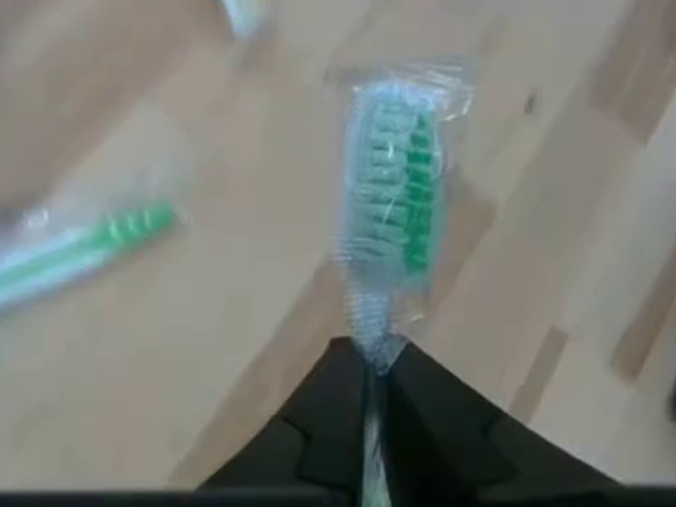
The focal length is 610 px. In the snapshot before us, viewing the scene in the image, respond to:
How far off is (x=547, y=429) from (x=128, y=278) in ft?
0.541

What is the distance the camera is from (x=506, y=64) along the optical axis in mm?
264

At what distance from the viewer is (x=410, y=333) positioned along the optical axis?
0.227 metres

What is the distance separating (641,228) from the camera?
0.268 meters

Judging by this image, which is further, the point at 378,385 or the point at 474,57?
the point at 474,57

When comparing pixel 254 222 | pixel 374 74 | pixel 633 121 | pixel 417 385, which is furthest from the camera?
pixel 633 121

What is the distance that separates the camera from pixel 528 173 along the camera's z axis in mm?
256

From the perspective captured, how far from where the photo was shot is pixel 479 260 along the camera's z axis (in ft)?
0.792

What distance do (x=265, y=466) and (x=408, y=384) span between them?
2.9cm

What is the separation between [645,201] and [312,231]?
153 mm

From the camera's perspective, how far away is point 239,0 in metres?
0.226

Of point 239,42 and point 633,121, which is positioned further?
point 633,121

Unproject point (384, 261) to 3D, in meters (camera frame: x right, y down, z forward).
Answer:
(0.007, 0.001, 0.096)

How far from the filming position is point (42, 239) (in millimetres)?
195

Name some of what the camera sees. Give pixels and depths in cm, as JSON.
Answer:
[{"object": "wrapped green toothbrush", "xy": [391, 168], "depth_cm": 9.4}]

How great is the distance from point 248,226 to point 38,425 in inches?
3.67

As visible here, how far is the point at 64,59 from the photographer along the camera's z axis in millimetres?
209

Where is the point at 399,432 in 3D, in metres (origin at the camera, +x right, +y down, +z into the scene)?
(0.008, 0.025, 0.084)
